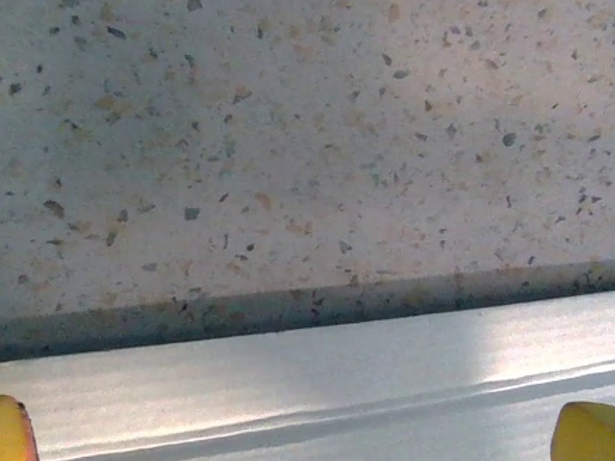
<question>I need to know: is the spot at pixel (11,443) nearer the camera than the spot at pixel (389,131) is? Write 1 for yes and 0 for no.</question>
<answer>1</answer>
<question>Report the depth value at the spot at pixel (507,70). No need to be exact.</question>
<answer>about 0.12 m</answer>
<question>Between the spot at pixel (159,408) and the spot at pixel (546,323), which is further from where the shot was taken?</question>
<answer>the spot at pixel (546,323)</answer>
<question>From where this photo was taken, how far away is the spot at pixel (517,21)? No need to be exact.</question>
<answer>about 0.12 m</answer>
